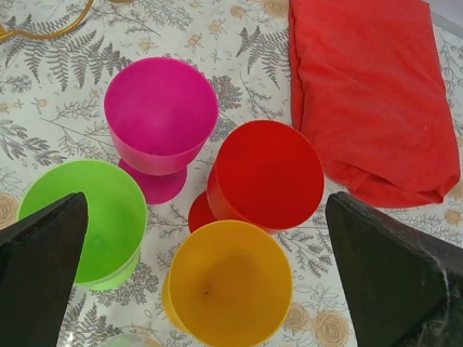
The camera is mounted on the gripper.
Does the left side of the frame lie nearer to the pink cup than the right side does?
yes
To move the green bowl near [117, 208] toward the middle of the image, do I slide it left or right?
right
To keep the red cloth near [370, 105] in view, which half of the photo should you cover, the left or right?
left
